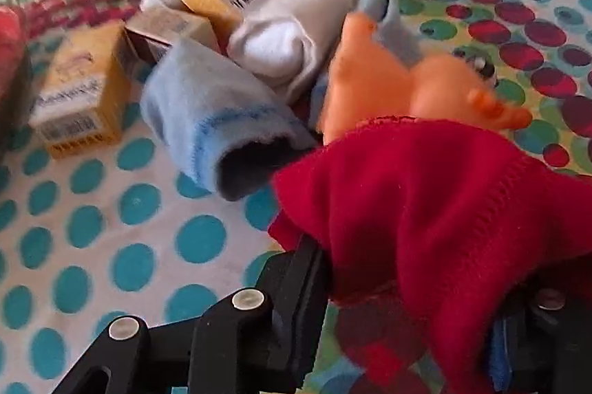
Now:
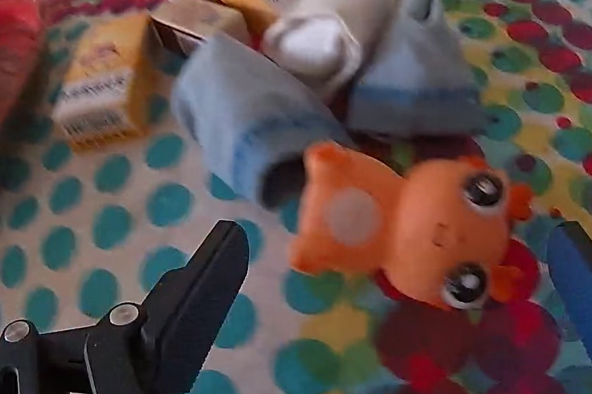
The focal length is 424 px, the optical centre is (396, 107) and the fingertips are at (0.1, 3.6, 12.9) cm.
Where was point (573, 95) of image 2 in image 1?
[535, 90]
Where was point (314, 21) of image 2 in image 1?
[273, 24]
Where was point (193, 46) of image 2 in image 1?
[162, 53]
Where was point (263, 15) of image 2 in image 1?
[229, 22]
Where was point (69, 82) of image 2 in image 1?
[46, 90]
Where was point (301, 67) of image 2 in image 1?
[263, 69]
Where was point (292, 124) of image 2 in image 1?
[248, 116]
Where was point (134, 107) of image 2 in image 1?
[107, 112]
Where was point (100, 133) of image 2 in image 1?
[75, 138]
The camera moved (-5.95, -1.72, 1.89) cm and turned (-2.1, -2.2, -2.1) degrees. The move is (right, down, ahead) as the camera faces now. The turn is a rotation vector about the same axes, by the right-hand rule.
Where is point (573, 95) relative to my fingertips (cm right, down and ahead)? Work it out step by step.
In image 1: (535, 90)
Lens distortion: too large to triangulate
Depth ≈ 24.7 cm
Right of the camera ≈ 11.0 cm
Down from the camera ≈ -0.8 cm
Offset = (right, down, depth) - fingertips = (11.0, -0.8, 24.7) - (0.1, 3.6, 12.9) = (10.9, -4.4, 11.8) cm
Between the fingers? no
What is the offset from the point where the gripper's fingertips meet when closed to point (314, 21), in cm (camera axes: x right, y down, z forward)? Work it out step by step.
In image 1: (273, 24)
Lens distortion: too large to triangulate
Depth ≈ 24.0 cm
Right of the camera ≈ -4.8 cm
Down from the camera ≈ -5.0 cm
Offset = (right, down, depth) - fingertips = (-4.8, -5.0, 24.0) - (0.1, 3.6, 12.9) = (-4.9, -8.6, 11.1) cm
Between the fingers? no
